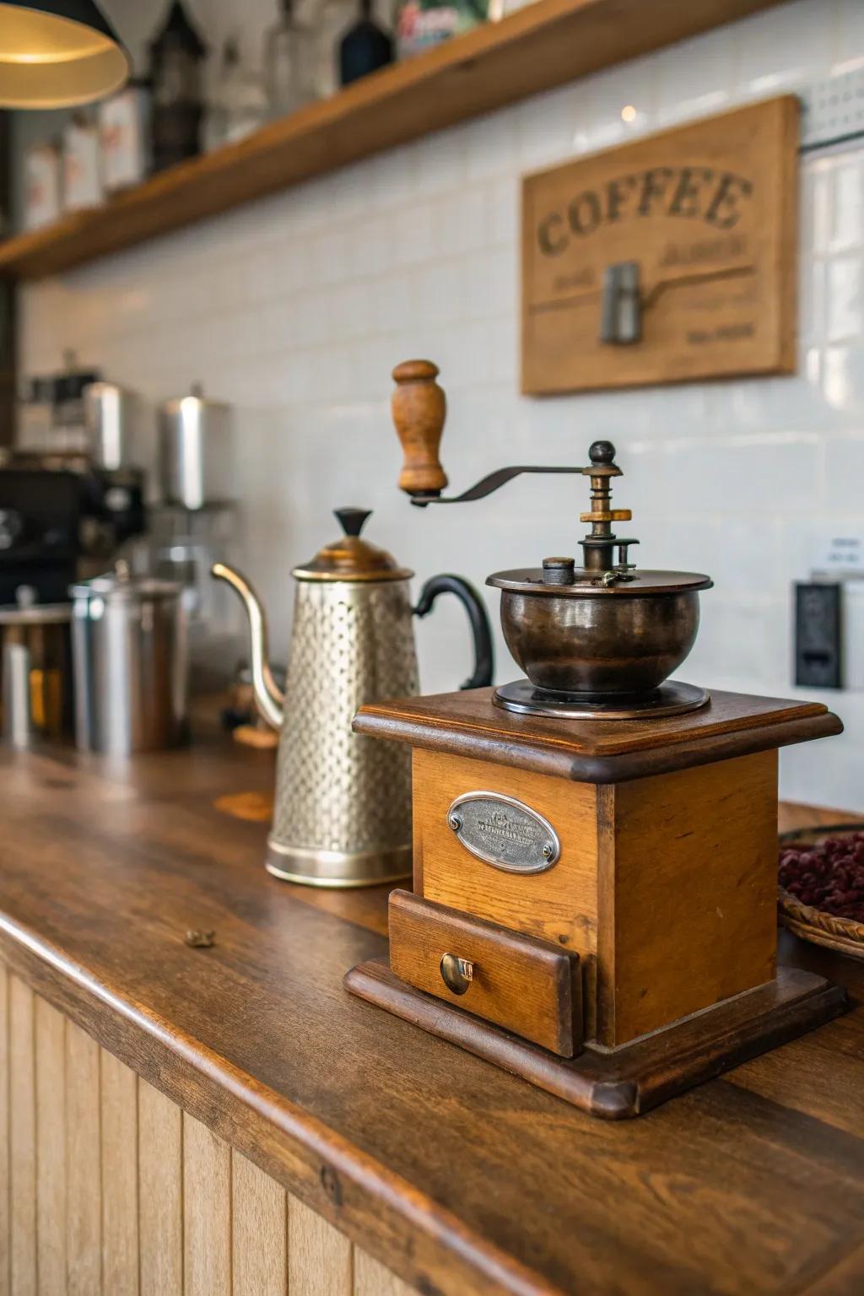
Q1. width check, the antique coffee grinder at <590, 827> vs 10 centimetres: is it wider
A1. yes

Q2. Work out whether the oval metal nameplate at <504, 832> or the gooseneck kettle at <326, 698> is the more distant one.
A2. gooseneck kettle

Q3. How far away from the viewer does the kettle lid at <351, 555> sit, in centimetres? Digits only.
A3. 92.2

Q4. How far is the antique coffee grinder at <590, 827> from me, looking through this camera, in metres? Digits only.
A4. 0.708

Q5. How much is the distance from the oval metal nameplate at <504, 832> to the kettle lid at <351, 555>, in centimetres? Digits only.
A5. 23.0

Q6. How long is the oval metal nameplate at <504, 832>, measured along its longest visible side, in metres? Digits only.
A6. 0.047

